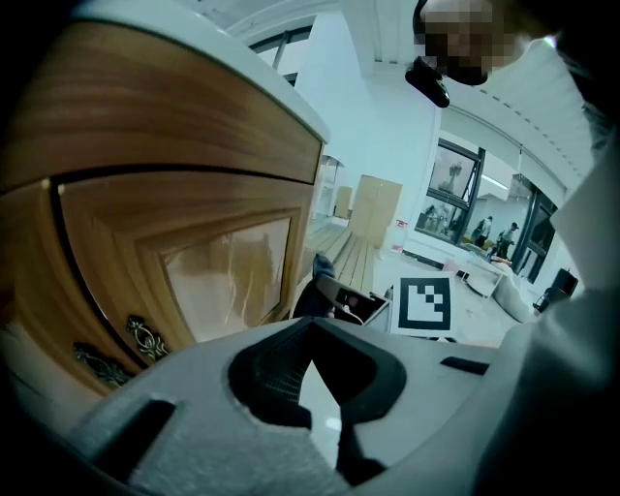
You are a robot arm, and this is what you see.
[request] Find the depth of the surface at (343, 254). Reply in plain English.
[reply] The distance between the lens and the surface at (343, 254) is 142.7 centimeters.
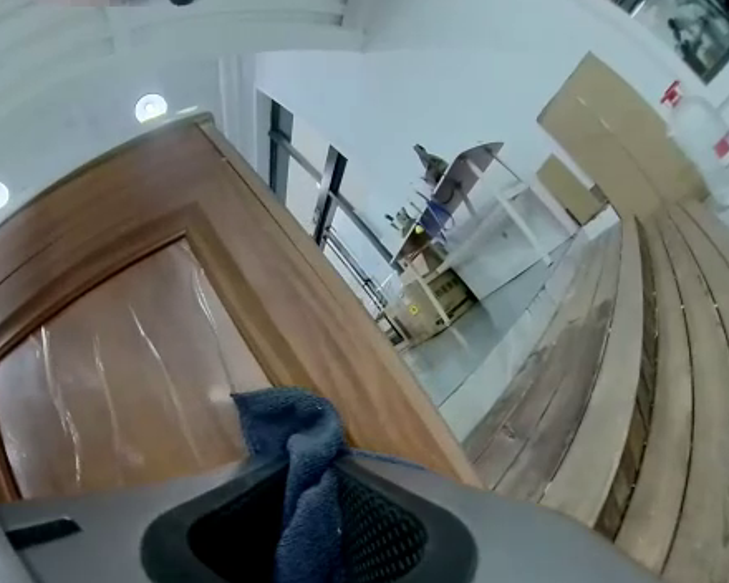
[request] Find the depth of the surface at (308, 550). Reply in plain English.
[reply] The distance between the lens and the surface at (308, 550) is 6.3 centimeters.
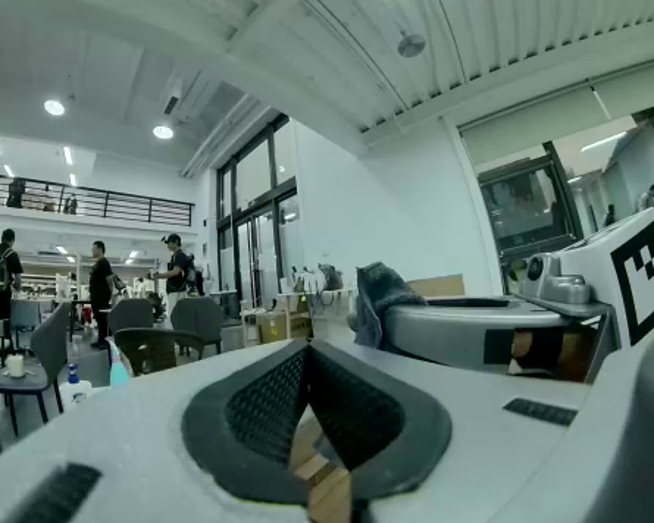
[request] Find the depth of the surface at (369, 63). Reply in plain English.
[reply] The distance between the lens and the surface at (369, 63) is 147.2 centimeters.
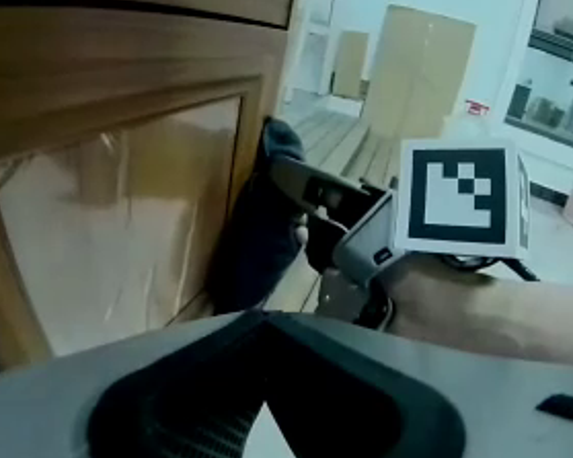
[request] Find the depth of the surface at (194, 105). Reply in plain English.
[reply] The distance between the lens and the surface at (194, 105) is 16.5 centimeters.
